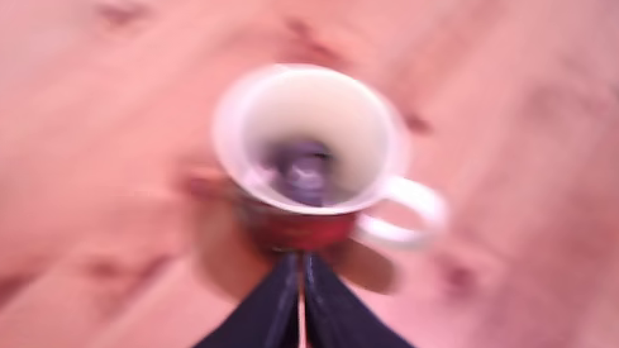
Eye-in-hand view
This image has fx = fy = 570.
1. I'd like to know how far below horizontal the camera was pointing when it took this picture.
about 57°
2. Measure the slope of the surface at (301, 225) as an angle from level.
about 84°
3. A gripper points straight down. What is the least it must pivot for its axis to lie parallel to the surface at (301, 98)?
about 8°
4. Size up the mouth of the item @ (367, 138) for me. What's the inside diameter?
about 7.6 centimeters
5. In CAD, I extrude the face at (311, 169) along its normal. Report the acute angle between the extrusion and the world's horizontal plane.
about 84°
